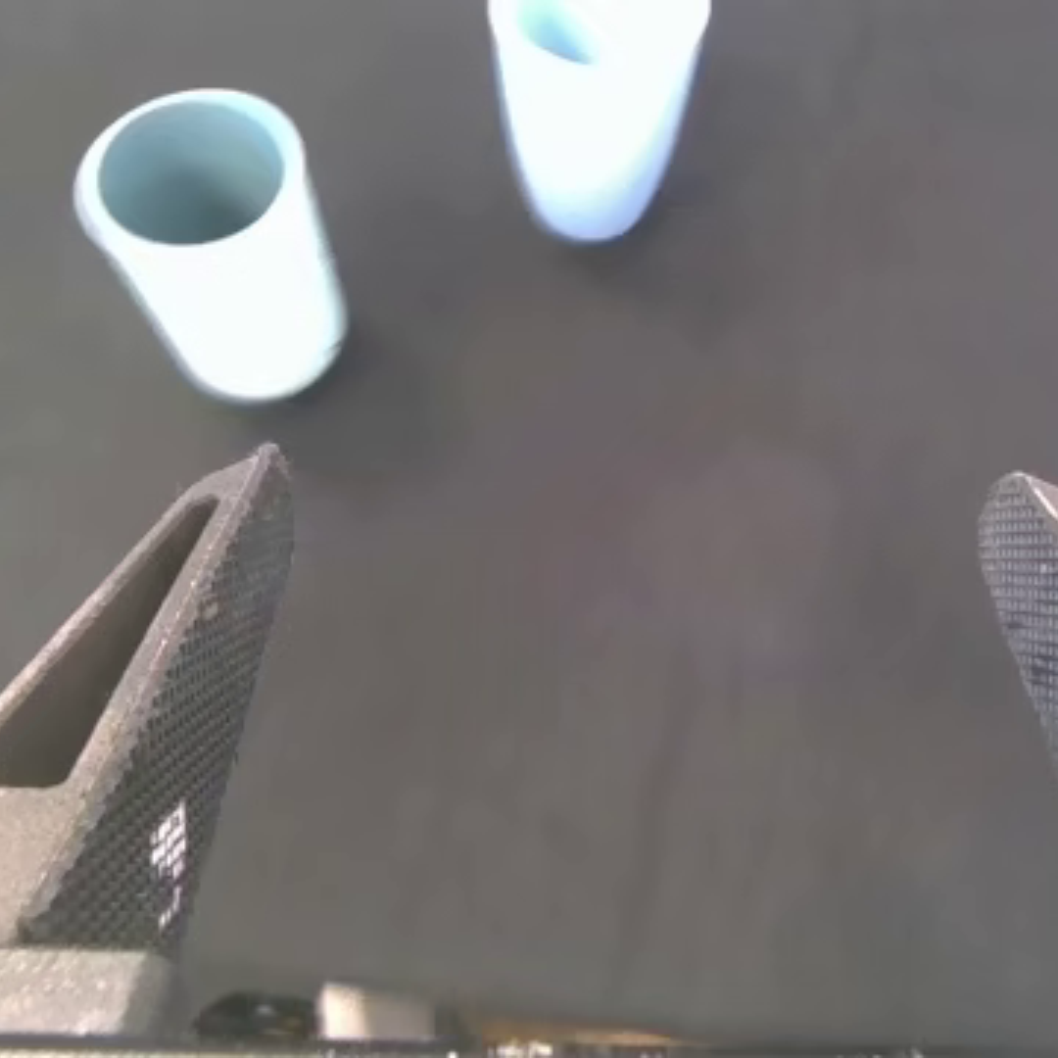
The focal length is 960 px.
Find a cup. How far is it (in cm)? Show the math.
Location: (195, 195)
Opposite edges: (168, 95), (249, 402)
Apparent size = √((249 - 168)² + (402 - 95)²) = 318 px
True size ≈ 11.2 cm
Depth = focal length · true size / apparent size = 960 · 11.2 / 318 = 33.8 cm
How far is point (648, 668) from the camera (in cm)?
35.4
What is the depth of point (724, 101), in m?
0.467
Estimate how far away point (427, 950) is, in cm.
31.5
